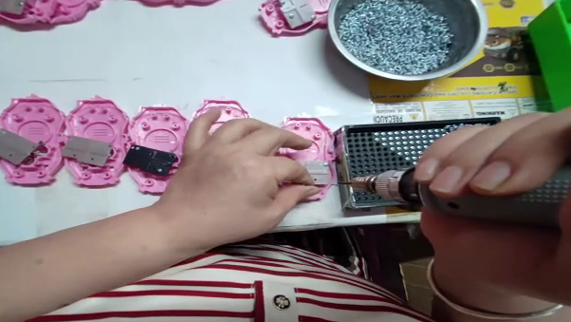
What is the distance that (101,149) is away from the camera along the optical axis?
24.1 cm

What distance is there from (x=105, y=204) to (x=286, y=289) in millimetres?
177

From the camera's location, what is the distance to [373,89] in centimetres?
30.0

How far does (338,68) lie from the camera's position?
0.30m

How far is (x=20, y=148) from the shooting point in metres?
0.24

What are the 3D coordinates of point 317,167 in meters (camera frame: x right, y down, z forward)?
(0.026, 0.008, 0.261)

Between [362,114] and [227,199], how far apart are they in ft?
0.57

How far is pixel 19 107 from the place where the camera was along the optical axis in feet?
0.82

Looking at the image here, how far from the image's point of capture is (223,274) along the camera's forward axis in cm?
17.5

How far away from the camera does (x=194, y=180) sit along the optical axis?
0.618 ft

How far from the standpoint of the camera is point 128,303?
0.14 m

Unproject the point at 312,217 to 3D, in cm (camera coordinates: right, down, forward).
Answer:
(2.3, 6.6, 26.2)

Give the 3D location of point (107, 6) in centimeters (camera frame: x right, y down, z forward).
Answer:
(-16.0, -18.0, 28.5)

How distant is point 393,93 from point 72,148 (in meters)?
0.29

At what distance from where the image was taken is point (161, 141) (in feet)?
0.85
